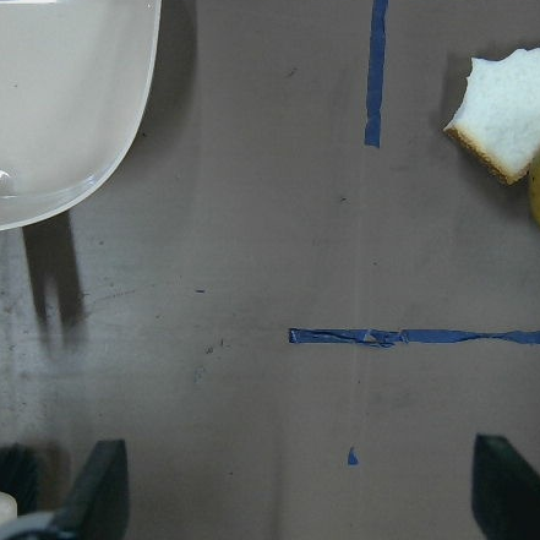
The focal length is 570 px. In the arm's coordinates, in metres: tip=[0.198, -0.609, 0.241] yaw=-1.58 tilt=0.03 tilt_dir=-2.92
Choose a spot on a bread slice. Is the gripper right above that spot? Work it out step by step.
Bread slice: pixel (523, 98)
Spot straight below the gripper: (270, 287)
Offset right in the image ≈ 0.166 m
Offset up in the image ≈ 0.126 m
Image right, in the arm's axes = (cos(yaw), sin(yaw)) = (cos(-1.58), sin(-1.58)) = (-0.009, -1.000)
Image up, in the arm's axes = (-sin(yaw), cos(yaw)) = (1.000, -0.009)
Move = offset right * image right + offset up * image up = 0.166 * (-0.009, -1.000) + 0.126 * (1.000, -0.009) = (0.125, -0.167) m
Goal = tip + move = (0.198, -0.609) + (0.125, -0.167) = (0.323, -0.776) m
Distance to move = sqrt(0.125^2 + (-0.167)^2) = 0.209 m
Lined up (within 0.02 m)? 0.209 >= 0.02, so no
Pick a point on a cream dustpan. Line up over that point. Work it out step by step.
Cream dustpan: pixel (5, 67)
Spot straight below the gripper: (270, 287)
Offset right in the image ≈ -0.171 m
Offset up in the image ≈ 0.151 m
Image right, in the arm's axes = (cos(yaw), sin(yaw)) = (cos(-1.58), sin(-1.58)) = (-0.009, -1.000)
Image up, in the arm's axes = (-sin(yaw), cos(yaw)) = (1.000, -0.009)
Move = offset right * image right + offset up * image up = -0.171 * (-0.009, -1.000) + 0.151 * (1.000, -0.009) = (0.153, 0.170) m
Goal = tip + move = (0.198, -0.609) + (0.153, 0.170) = (0.351, -0.439) m
Distance to move = sqrt(0.153^2 + 0.170^2) = 0.229 m
Already lined up (within 0.02 m)? 0.229 >= 0.02, so no
